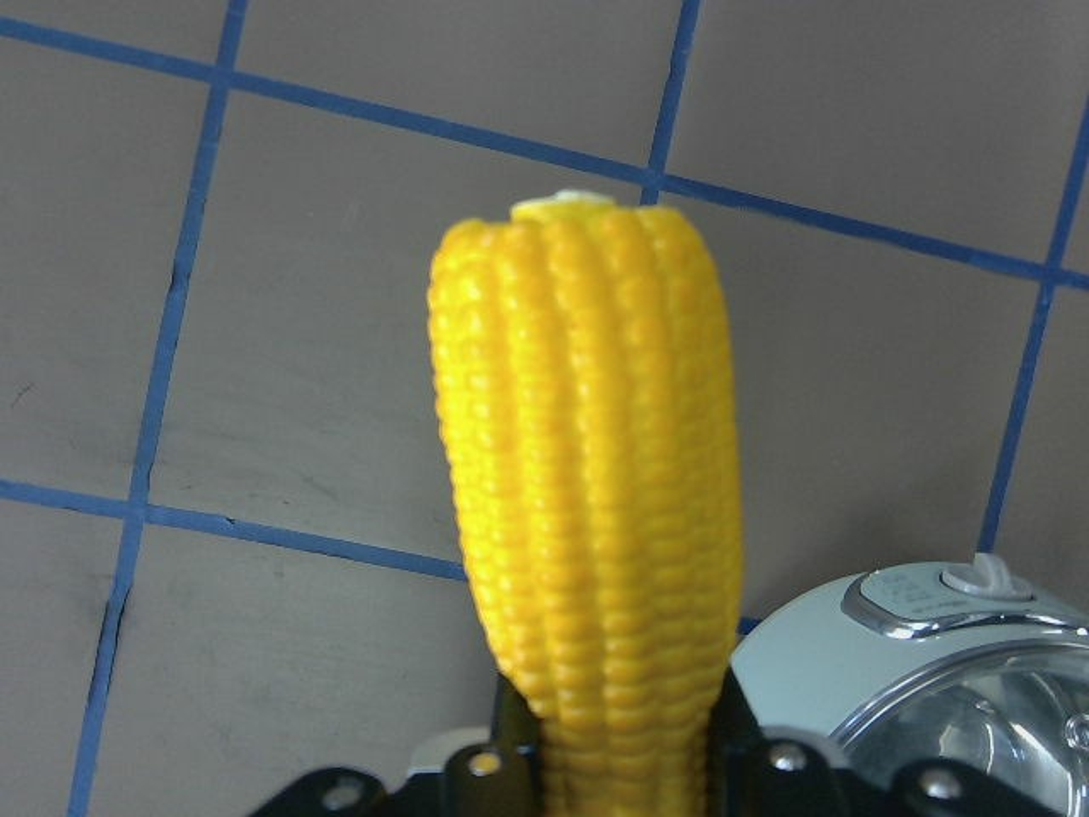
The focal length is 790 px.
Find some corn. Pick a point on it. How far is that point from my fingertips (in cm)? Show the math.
Where the fingertips would meet: pixel (609, 693), depth ≈ 16.0 cm
Corn: pixel (581, 332), depth ≈ 11.4 cm
Ahead = object depth - fingertip depth = 11.4 - 16.0 = -4.6 cm
Right of the fingertips ≈ -0.8 cm
Down from the fingertips ≈ -6.9 cm
Distance = √(ahead² + right² + down²) = √((-4.6)² + (-0.8)² + (-6.9)²) = 8.3 cm
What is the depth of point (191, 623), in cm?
43.3
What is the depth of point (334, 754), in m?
0.443
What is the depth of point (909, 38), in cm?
44.8
